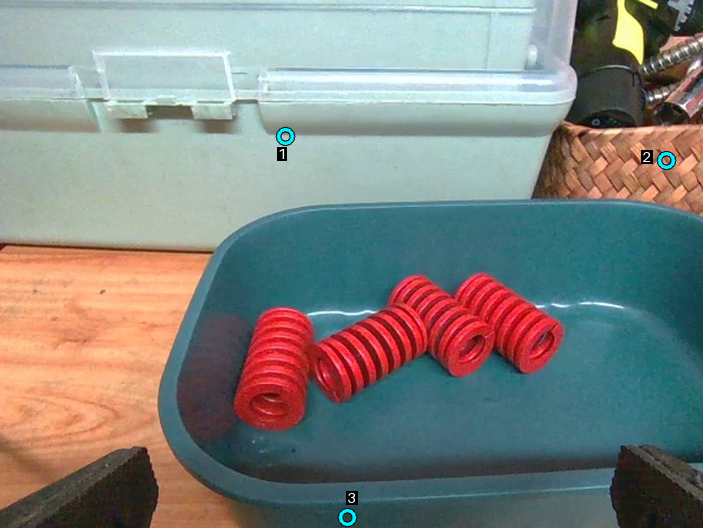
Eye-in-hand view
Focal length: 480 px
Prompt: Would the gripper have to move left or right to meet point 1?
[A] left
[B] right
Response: [A] left

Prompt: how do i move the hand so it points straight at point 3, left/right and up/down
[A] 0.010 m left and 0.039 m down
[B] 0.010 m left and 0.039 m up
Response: [A] 0.010 m left and 0.039 m down

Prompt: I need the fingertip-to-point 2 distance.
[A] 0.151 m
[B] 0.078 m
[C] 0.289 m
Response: [C] 0.289 m

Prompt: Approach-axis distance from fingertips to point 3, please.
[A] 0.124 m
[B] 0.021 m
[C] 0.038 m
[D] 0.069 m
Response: [B] 0.021 m

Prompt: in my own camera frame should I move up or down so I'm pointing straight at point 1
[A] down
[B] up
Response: [B] up

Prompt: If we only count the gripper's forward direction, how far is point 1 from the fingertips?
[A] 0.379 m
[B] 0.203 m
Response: [B] 0.203 m

